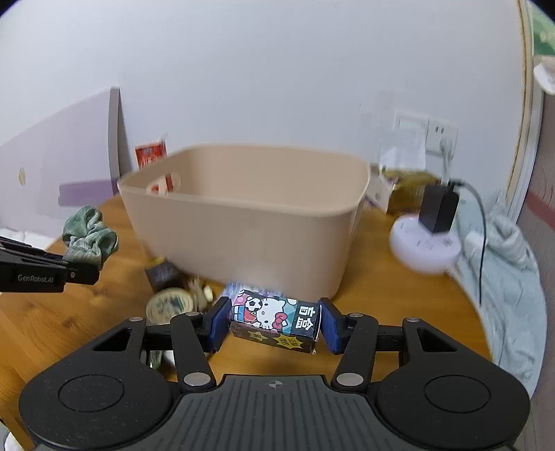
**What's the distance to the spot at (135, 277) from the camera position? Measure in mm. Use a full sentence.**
Looking through the camera, the spot at (135, 277) is about 317 millimetres away.

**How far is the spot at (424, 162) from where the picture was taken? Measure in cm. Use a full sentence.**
Seen from the camera, the spot at (424, 162) lies at a depth of 48.4 centimetres.

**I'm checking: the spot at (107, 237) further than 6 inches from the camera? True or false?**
True.

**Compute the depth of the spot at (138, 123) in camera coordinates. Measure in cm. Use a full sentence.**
The spot at (138, 123) appears at a camera distance of 68.4 centimetres.

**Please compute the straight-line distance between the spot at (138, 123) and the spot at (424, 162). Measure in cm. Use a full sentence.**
The direct distance between the spot at (138, 123) and the spot at (424, 162) works out to 81.5 centimetres.

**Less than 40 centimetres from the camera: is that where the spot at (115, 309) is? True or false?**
True.

